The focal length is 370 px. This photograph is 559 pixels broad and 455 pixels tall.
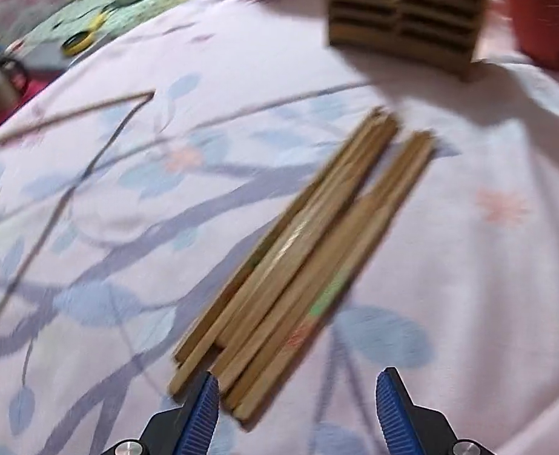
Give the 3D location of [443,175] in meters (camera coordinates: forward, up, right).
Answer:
(0.212, 0.034, 0.099)

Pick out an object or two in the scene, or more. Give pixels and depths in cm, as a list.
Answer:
- lifted chopstick (80, 111): 30.8 cm

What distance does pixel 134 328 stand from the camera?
0.17 m

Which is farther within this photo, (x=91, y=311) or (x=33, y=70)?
(x=33, y=70)

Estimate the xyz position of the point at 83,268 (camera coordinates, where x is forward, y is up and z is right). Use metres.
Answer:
(0.192, -0.020, -0.112)

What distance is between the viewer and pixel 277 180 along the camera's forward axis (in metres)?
0.22

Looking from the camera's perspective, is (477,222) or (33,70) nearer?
(477,222)

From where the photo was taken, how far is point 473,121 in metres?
0.25

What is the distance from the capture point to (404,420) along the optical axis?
82 millimetres

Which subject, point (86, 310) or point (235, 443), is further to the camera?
point (86, 310)

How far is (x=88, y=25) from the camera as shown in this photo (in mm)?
1346

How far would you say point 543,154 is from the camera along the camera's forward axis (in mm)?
222

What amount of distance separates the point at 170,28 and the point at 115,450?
47.1 cm

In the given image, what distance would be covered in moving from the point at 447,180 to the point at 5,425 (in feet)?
0.93

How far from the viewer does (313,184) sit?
0.21 metres

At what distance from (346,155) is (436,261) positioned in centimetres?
8.8

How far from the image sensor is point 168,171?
0.767 ft

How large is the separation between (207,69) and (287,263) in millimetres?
231
